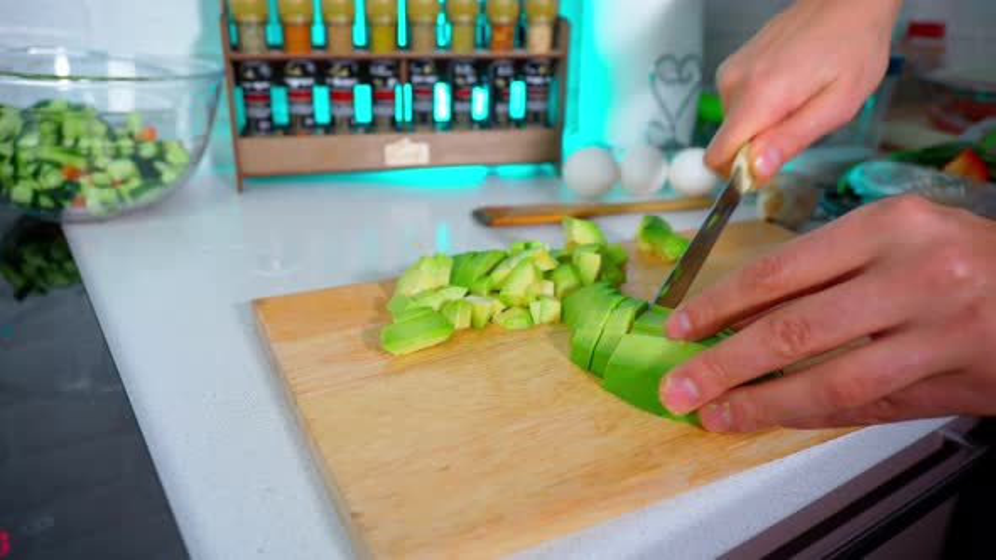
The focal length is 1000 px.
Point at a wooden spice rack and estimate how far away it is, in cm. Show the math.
Location: (394, 140)
Endpoints: (232, 134), (562, 117)
Size in the image = sqrt((562 - 232)^2 + (134 - 117)^2) = 330 px
Actual size ≈ 30.2 cm
Depth = focal length * actual size / size in the image = 1000 * 30.2 / 330 = 91.5 cm
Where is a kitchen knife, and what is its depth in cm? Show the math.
Location: (708, 233)
Endpoints: (664, 306), (748, 144)
Size in the image = sqrt((748 - 664)^2 + (306 - 144)^2) = 182 px
Actual size ≈ 11.4 cm
Depth = focal length * actual size / size in the image = 1000 * 11.4 / 182 = 62.6 cm
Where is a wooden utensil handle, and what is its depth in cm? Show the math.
Location: (578, 211)
Endpoints: (475, 218), (711, 203)
Size in the image = sqrt((711 - 475)^2 + (218 - 203)^2) = 236 px
Actual size ≈ 20.2 cm
Depth = focal length * actual size / size in the image = 1000 * 20.2 / 236 = 85.6 cm
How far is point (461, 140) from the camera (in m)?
0.927
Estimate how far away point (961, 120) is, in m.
0.998
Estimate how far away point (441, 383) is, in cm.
57.9
